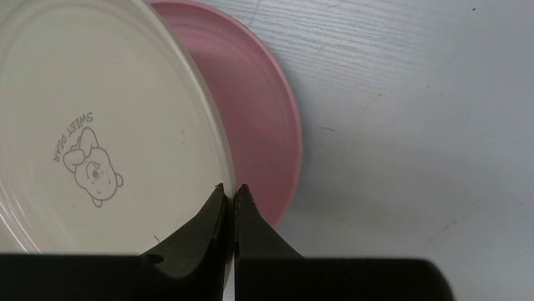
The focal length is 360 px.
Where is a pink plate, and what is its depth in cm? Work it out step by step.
Pixel: (263, 110)
Endpoints: (200, 4), (293, 196)
Apparent size = √((293 - 200)² + (196 - 4)²) = 213 px
True size ≈ 14.9 cm
Distance from the camera = focal length × true size / apparent size = 360 × 14.9 / 213 = 25.2 cm
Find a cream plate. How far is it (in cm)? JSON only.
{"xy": [75, 110], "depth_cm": 18.0}
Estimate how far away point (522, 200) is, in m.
0.246
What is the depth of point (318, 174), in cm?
27.7
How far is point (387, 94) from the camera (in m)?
0.256
